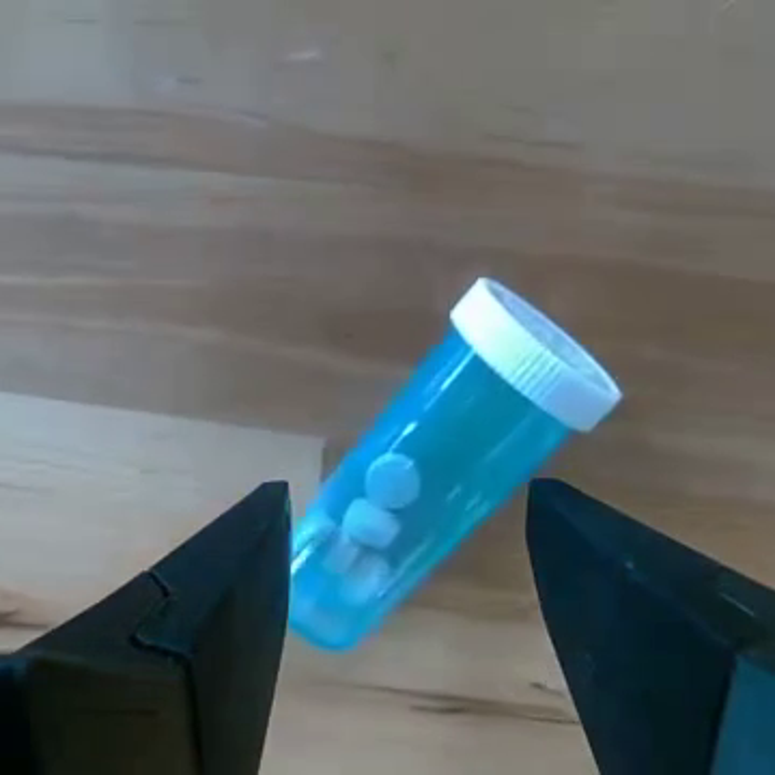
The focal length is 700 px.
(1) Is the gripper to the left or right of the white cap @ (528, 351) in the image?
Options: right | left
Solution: left
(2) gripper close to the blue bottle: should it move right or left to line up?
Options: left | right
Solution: right
